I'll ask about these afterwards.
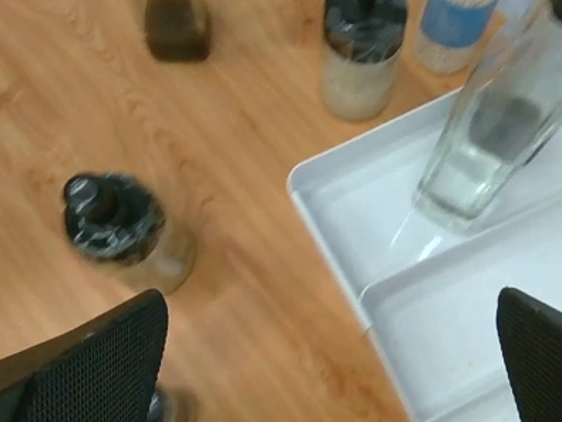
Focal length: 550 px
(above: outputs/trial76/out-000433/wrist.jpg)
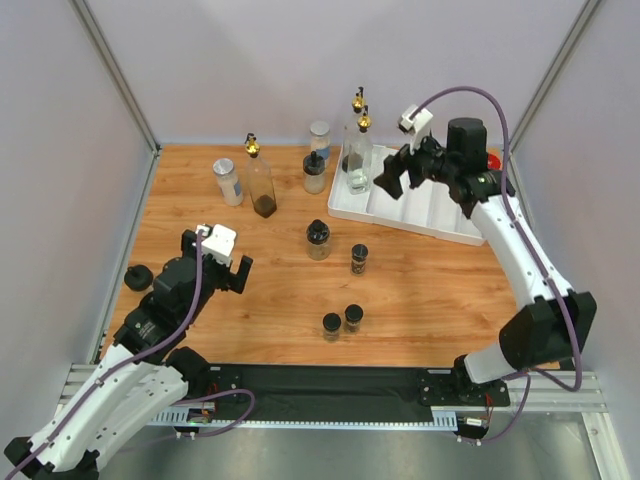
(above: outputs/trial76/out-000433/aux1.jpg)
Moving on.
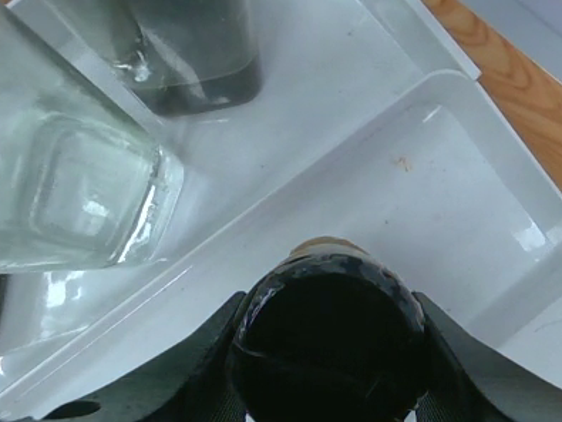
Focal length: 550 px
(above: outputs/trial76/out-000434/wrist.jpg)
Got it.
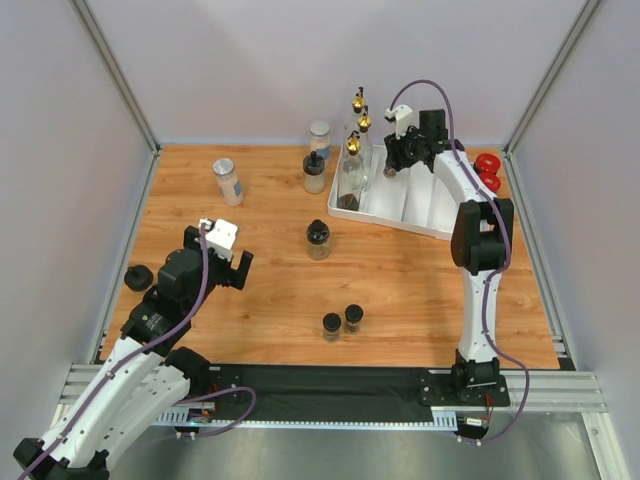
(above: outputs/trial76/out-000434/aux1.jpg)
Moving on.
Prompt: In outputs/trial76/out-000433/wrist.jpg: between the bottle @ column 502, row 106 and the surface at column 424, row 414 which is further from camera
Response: surface at column 424, row 414

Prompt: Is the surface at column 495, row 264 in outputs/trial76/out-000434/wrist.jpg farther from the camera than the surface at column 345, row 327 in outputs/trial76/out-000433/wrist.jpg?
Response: no

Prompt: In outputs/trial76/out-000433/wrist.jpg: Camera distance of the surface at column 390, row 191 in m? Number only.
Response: 0.459

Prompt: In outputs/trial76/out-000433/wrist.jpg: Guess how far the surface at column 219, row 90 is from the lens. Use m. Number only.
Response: 0.503

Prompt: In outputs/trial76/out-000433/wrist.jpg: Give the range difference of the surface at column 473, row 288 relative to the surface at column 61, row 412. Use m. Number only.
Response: 0.329

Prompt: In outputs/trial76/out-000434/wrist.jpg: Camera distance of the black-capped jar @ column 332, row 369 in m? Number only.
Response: 0.113

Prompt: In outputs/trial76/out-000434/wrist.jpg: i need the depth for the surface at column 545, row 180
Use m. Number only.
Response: 0.207

